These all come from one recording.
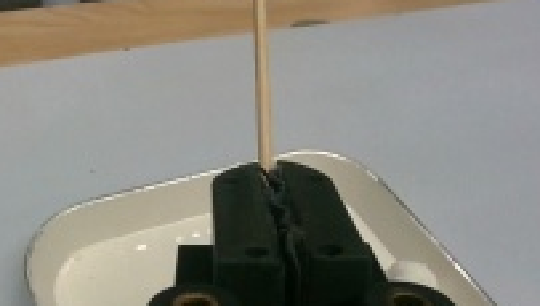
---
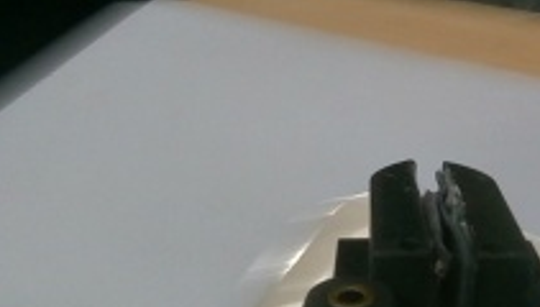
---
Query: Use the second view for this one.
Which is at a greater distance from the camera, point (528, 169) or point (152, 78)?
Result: point (152, 78)
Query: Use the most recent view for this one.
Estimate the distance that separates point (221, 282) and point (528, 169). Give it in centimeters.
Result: My estimate is 17.1 cm.
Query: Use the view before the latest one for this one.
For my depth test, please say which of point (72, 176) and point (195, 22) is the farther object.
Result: The farther one is point (195, 22).
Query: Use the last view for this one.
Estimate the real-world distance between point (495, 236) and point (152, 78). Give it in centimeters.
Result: Somewhere around 37.3 cm.
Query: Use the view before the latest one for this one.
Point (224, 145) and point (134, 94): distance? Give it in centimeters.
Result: roughly 5.9 cm
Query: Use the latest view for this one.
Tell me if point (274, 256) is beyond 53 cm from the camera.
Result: No.
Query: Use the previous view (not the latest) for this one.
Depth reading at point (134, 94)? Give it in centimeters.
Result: It's about 30.2 cm away.
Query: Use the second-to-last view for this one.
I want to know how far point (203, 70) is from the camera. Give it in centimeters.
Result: Roughly 33.0 cm from the viewpoint.
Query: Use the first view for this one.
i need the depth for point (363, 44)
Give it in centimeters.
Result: 38.2 cm.
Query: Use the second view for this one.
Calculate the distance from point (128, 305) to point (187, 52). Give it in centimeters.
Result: Looks like 22.0 cm.
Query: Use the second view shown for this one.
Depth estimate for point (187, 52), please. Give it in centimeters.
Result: Approximately 44.3 cm.
